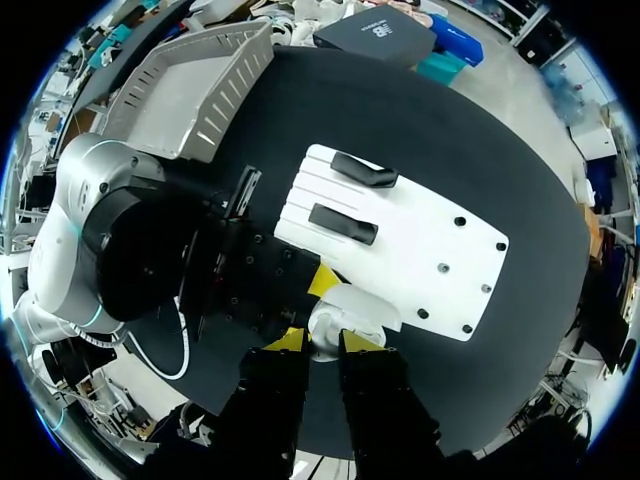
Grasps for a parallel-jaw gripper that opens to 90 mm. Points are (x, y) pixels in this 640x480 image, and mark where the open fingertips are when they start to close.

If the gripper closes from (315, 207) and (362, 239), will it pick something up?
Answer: No

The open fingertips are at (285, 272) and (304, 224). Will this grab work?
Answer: No

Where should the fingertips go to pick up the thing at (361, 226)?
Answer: [[335, 243], [349, 206]]

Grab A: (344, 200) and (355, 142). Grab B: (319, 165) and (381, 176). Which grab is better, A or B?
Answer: A

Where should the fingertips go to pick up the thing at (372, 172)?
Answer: [[354, 192], [368, 158]]

